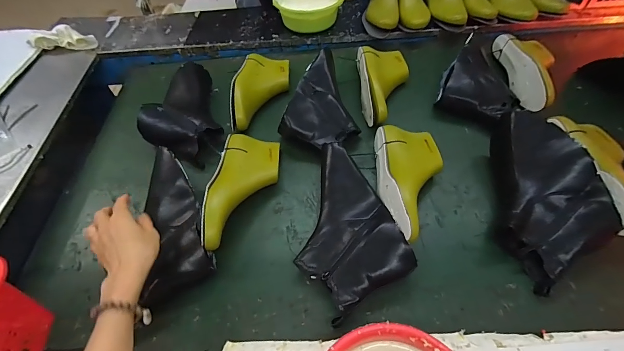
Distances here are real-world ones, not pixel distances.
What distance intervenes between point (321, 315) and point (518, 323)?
28.3 centimetres

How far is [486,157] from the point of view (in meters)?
0.63

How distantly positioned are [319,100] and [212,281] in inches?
15.73

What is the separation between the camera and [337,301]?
46.2cm

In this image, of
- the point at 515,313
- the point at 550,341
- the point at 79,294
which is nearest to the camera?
the point at 550,341

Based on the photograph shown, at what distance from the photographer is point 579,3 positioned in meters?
0.85

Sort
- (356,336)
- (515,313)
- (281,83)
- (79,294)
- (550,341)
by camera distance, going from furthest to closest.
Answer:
(281,83) > (79,294) > (515,313) > (550,341) > (356,336)

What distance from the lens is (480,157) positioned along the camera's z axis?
2.101 feet

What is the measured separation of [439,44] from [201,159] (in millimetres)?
693

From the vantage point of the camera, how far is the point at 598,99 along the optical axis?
2.324 ft

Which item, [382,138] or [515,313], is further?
[382,138]

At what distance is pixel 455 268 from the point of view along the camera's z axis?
0.51 metres

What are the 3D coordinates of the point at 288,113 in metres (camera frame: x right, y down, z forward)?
(-0.049, -0.127, 0.644)

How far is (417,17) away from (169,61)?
69.5 centimetres

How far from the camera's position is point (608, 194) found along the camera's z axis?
0.49m

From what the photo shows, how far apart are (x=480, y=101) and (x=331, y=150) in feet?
1.13

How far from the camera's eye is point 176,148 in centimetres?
68.4

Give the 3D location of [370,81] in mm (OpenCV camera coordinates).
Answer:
(124, -199, 668)

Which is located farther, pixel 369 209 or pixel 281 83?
pixel 281 83

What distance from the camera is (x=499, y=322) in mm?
456

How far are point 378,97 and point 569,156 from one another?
0.34 metres

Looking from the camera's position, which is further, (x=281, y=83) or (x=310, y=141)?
(x=281, y=83)

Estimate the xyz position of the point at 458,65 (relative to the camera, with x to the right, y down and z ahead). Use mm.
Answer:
(328, -248, 710)
